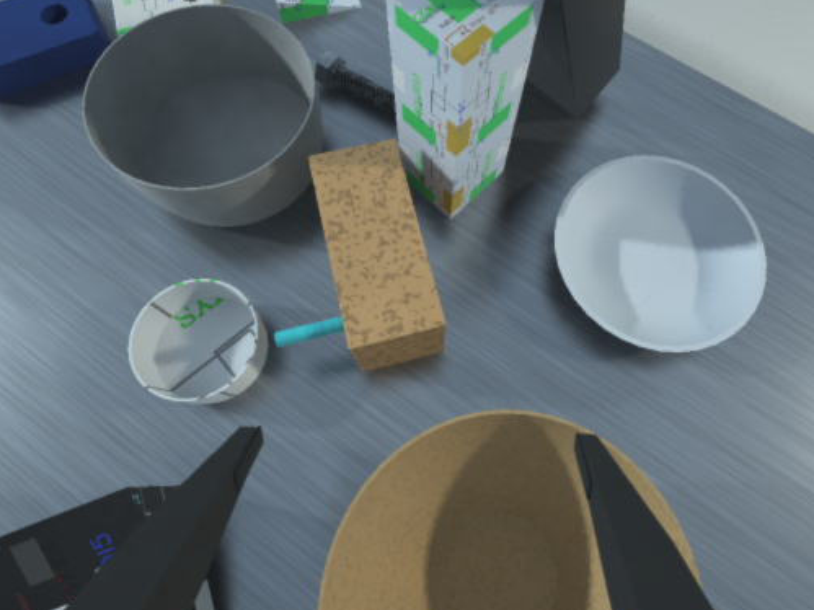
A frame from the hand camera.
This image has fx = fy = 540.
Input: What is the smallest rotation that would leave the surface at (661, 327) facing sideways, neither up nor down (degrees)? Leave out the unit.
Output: 58
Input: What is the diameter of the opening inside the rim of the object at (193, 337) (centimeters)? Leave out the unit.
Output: 5.7
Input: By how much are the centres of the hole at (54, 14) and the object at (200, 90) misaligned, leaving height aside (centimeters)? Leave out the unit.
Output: 13.6
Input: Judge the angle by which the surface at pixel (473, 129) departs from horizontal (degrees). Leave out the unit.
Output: 90
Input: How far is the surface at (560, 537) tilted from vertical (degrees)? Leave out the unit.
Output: 40
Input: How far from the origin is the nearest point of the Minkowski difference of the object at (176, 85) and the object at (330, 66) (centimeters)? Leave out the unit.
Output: 1.0
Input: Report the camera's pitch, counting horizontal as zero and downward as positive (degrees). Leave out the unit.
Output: 72
